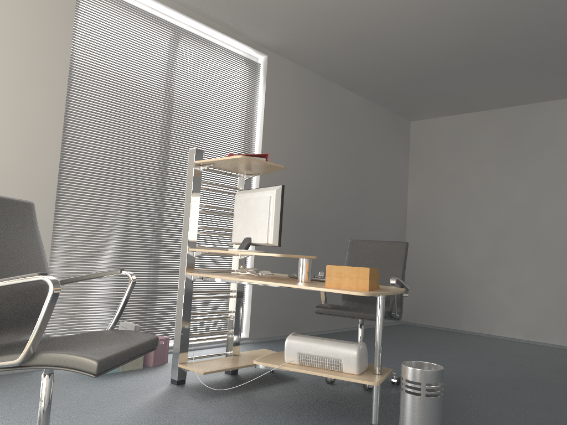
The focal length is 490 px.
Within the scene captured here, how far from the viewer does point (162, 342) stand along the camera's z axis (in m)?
3.77

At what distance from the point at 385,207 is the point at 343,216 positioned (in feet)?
3.37

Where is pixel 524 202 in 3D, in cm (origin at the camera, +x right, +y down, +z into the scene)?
(303, -13, 619)

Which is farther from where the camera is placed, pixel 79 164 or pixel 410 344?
pixel 410 344

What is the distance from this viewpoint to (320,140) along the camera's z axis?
5731 millimetres

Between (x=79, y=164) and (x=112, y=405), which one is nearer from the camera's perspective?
(x=112, y=405)

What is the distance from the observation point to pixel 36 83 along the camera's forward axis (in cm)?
338

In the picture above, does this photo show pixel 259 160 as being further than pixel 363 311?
No

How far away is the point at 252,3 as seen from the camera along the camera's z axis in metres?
4.16

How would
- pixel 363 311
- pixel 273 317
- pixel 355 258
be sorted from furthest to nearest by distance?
pixel 273 317
pixel 355 258
pixel 363 311

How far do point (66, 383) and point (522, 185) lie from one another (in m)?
5.58

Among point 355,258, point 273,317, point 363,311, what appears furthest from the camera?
point 273,317

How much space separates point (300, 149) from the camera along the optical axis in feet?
17.9

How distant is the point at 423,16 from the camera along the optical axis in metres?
4.21

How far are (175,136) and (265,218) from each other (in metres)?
1.70

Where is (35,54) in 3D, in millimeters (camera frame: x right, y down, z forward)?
(-1703, -1087, 3376)

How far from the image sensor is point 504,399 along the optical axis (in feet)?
10.9

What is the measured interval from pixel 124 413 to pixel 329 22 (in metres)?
3.55

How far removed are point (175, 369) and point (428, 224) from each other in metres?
4.79

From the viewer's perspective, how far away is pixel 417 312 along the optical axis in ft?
22.9

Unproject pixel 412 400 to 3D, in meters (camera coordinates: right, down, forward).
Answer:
(0.63, 0.93, 2.42)

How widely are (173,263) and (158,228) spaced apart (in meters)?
0.34

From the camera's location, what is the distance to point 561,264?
19.1 feet
